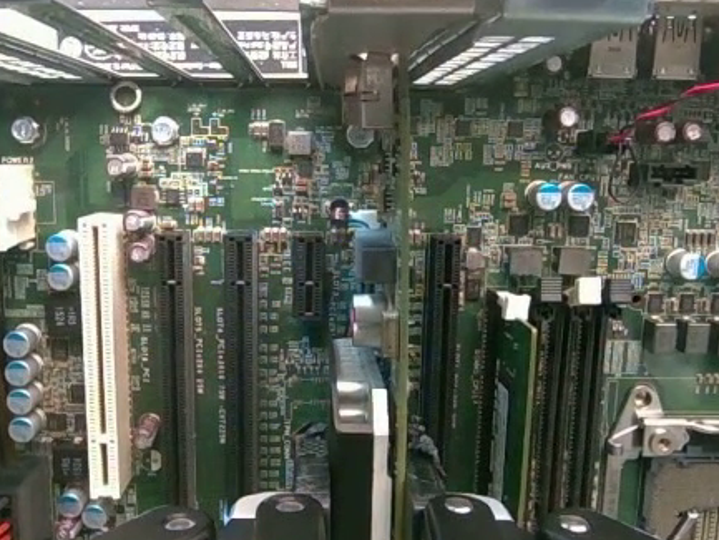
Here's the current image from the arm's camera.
Estimate how far from the lens the green motherboard at (264,176) is. ~0.197 metres
What's the camera depth reading for the gpu at (362,467)? ~0.134 metres
Which lies at the greater depth: the point at (387,248) or the point at (633,326)? the point at (633,326)
Give the depth of the point at (145,464) relative to the camera. ~0.210 metres
In this picture, how far from the camera is the point at (75,402)? ~0.205 metres
